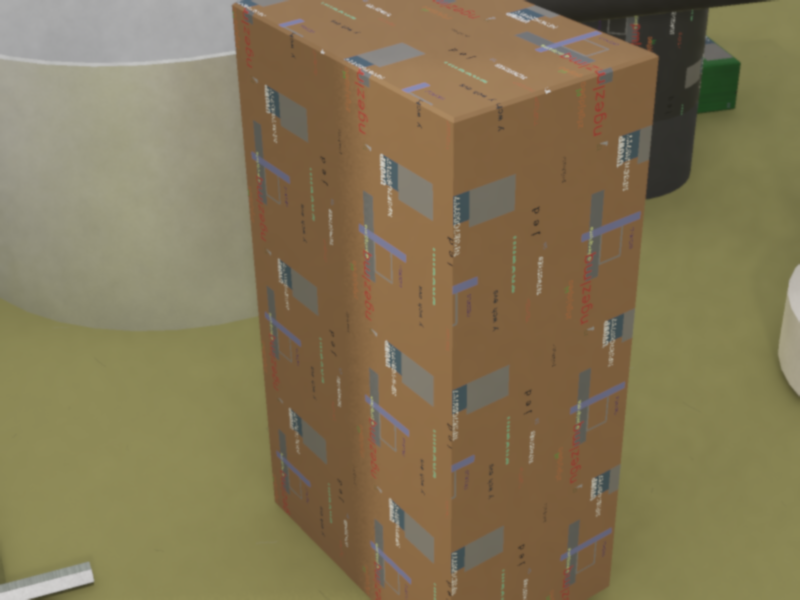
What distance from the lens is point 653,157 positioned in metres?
0.610

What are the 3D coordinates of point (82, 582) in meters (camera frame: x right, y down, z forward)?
(-0.098, 0.087, 0.405)

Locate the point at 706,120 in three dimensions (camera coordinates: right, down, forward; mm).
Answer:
(163, -95, 697)

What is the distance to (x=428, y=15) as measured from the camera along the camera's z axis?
338 mm

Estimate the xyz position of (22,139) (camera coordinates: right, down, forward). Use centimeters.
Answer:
(-14.2, -6.0, 49.3)

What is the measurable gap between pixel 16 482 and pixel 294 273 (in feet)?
0.487

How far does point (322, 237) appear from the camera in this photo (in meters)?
0.350

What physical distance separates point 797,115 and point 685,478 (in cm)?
31.9

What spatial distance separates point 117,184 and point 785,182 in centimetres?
32.4

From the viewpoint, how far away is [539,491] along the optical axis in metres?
0.361

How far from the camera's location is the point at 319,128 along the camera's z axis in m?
0.332

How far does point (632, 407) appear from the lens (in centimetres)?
48.3

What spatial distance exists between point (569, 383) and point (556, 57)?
8.8 cm

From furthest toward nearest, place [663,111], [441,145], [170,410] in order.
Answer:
[663,111], [170,410], [441,145]

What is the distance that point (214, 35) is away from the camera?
26.24 inches

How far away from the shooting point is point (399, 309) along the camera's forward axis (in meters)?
0.329

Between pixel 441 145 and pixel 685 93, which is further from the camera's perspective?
pixel 685 93

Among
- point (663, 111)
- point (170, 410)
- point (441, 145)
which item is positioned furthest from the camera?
point (663, 111)

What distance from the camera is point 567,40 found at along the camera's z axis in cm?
32.1

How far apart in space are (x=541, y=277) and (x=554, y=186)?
0.080 feet

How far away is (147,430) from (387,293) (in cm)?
17.7

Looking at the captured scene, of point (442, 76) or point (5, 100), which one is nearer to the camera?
point (442, 76)

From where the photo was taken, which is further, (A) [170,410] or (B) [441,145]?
(A) [170,410]
